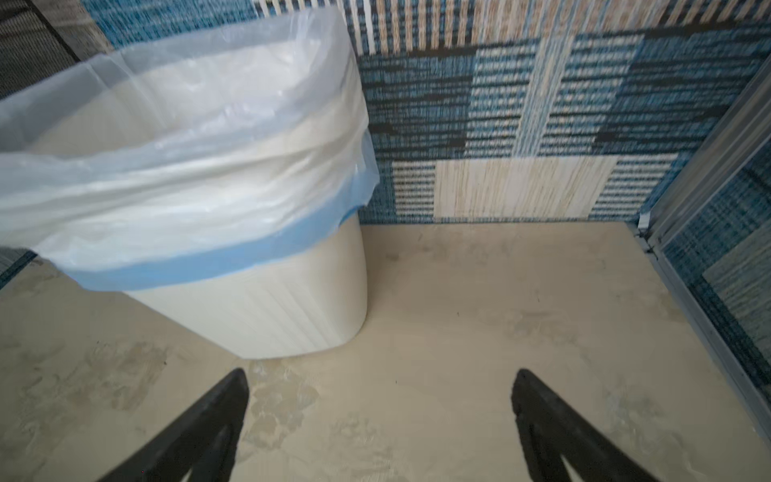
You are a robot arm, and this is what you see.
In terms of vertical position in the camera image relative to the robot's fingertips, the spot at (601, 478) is further down.
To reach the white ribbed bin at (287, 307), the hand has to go left.
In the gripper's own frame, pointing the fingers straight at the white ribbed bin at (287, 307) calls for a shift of 8.3 cm to the left and 7.8 cm down.
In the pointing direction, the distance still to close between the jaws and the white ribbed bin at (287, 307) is 13.5 cm.
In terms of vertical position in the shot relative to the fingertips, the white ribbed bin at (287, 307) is further up.
